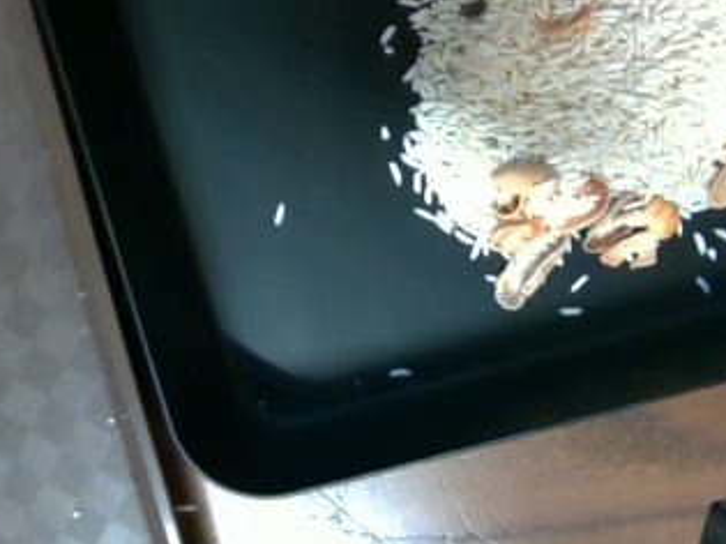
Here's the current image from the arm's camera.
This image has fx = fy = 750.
**Not the pixel distance, the real one: how far is the spot at pixel (586, 409) from the spot at pixel (19, 261)? [cm] Return JSON.**
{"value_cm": 17.5}

**I want to know how far the spot at pixel (683, 363) is from the camera. [cm] Return JSON.**
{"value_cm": 21.2}

**Is it more than 10cm from the camera to the spot at pixel (485, 91)? Return JSON.**
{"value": true}

**Estimate how far from the lens the spot at pixel (586, 409) is. [cm] Return JSON.**
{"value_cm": 20.1}

**Camera-to-spot at pixel (397, 14) range? [cm] Return JSON.**
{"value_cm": 22.4}

**What is the depth value of the spot at pixel (213, 49)? [cm] Return JSON.**
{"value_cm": 22.6}

**How far away from the viewer does the spot at pixel (19, 261) sit? [cm] Return JSON.**
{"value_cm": 23.1}

**What's the depth to the spot at pixel (722, 275)? [cm] Return JSON.**
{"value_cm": 22.7}

